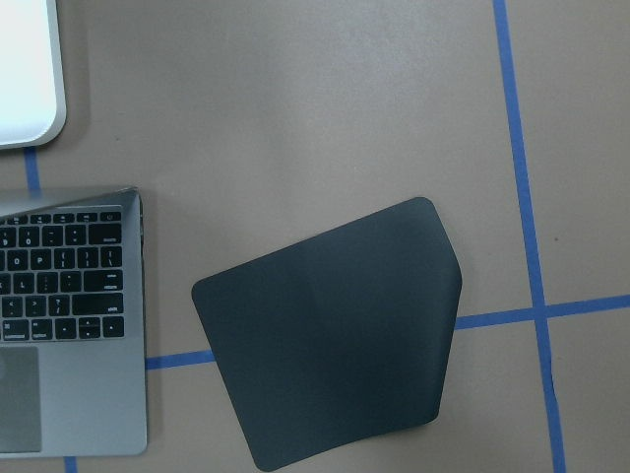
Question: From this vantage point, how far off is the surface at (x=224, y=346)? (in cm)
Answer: Approximately 36.7 cm

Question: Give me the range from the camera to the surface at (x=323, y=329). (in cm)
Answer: Approximately 36.5 cm

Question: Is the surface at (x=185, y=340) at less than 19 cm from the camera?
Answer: No

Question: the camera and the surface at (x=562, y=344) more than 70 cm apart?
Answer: No

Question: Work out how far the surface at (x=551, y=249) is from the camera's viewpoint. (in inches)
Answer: Approximately 14.3 in

